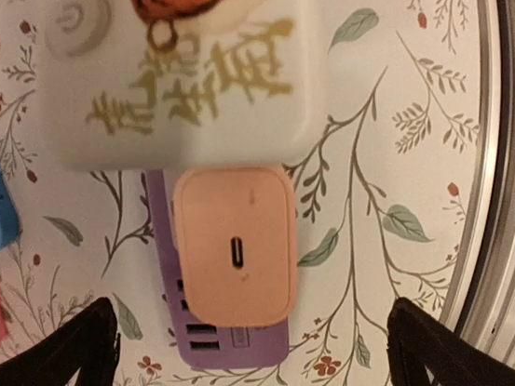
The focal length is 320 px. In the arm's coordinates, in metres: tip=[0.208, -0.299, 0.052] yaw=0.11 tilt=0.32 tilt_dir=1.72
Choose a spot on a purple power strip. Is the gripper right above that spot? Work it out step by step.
Purple power strip: pixel (208, 346)
Where the gripper would land: (254, 256)
Offset right in the picture ≈ -0.020 m
Offset up in the picture ≈ -0.033 m
Picture right, in the arm's axes = (cos(yaw), sin(yaw)) = (cos(0.11), sin(0.11)) = (0.994, 0.110)
Picture up, in the arm's axes = (-sin(yaw), cos(yaw)) = (-0.110, 0.994)
Move = offset right × picture right + offset up × picture up = -0.020 × (0.994, 0.110) + (-0.033) × (-0.110, 0.994) = (-0.016, -0.035) m
New position = tip + move = (0.208, -0.299) + (-0.016, -0.035) = (0.192, -0.334) m
Length of the move = √((-0.016)² + (-0.035)²) = 0.038 m
Lined up (within 0.02 m)? 0.038 ≥ 0.02, so no
